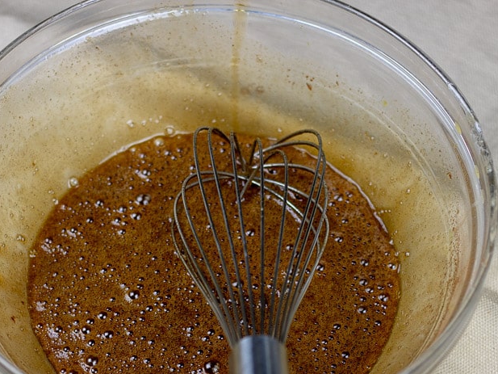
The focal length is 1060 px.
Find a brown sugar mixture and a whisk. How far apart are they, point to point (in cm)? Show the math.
Brown sugar mixture: at (167, 318), depth ≈ 49.3 cm
Whisk: at (256, 279), depth ≈ 50.5 cm
Gap in the image plane ≈ 4.5 cm
Depth gap = 50.5 - 49.3 = 1.2 cm
Distance = √(gap in the image plane² + depth gap²) = √(4.5² + 1.2²) = 4.7 cm
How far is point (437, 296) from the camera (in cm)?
48.0
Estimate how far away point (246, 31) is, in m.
0.541
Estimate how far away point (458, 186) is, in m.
0.497
